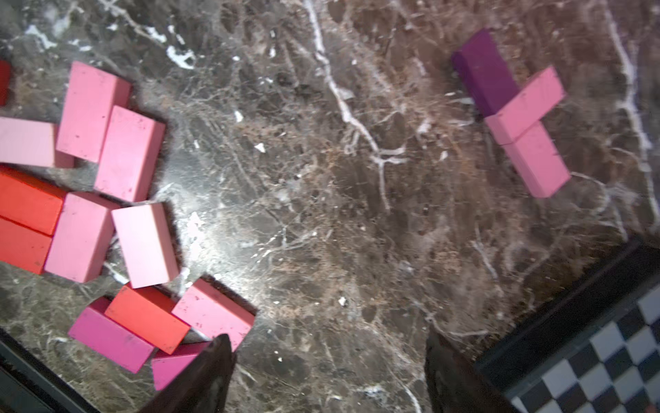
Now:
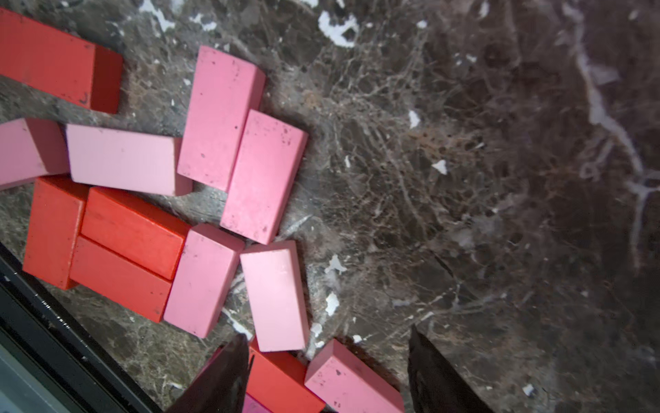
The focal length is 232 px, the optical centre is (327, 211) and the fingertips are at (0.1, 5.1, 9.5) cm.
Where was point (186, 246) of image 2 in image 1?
[65, 206]
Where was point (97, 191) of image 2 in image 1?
out of view
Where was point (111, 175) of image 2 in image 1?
out of view
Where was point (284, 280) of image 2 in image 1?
[148, 228]
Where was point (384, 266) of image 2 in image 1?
[231, 218]
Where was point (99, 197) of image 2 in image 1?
out of view
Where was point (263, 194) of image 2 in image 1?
[127, 164]
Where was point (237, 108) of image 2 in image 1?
[103, 103]
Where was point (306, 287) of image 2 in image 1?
[174, 239]
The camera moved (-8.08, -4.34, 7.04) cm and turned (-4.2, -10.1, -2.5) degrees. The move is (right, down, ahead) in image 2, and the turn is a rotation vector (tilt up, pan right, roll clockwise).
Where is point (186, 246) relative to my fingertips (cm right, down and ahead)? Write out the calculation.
Same point in image 1: (65, 206)
Lens distortion: small
Without the rotation = (65, 206) rotated by (4.2, 10.1, 2.5) degrees = (143, 182)
Disparity in y = 182 − 246 = -64 px
Pixels from centre = 182 − 211 = -29 px
Depth = (focal length × move down − pixels from centre × move ahead) ÷ disparity = (232 × (-4.34) − (-29) × 7.04) ÷ (-64) = (-1006.88 − (-204.16)) ÷ (-64) = -802.72 ÷ (-64) = 12.5 cm
Right of the camera = (x − centre x) × depth ÷ focal length = (186 − 327) × 12.5 ÷ 232 = -7.6 cm
Down from the camera = (y − centre y) × depth ÷ focal length = (246 − 211) × 12.5 ÷ 232 = 1.9 cm
Offset = (right, down, depth) − fingertips = (-7.6, 1.9, 12.5) − (0.1, 5.1, 9.5) = (-7.7, -3.2, 3.0) cm
Between the fingers? no
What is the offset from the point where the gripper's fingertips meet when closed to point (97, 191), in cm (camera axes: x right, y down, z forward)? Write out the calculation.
Same point in image 1: out of view, so can't triangulate
Estimated depth ≈ 12.9 cm
Right of the camera = (x − centre x) × depth ÷ focal length = (97 − 327) × 12.9 ÷ 232 = -12.8 cm
Down from the camera = (y − centre y) × depth ÷ focal length = (191 − 211) × 12.9 ÷ 232 = -1.1 cm
Offset = (right, down, depth) − fingertips = (-12.8, -1.1, 12.9) − (0.1, 5.1, 9.5) = (-12.9, -6.2, 3.4) cm
Between the fingers? no
